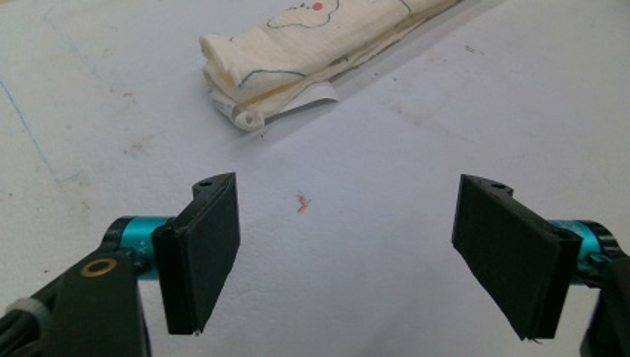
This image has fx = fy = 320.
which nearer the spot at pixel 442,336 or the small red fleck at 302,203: The spot at pixel 442,336.
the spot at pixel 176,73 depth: 23.7 centimeters.
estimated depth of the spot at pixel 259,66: 19.3 centimeters.
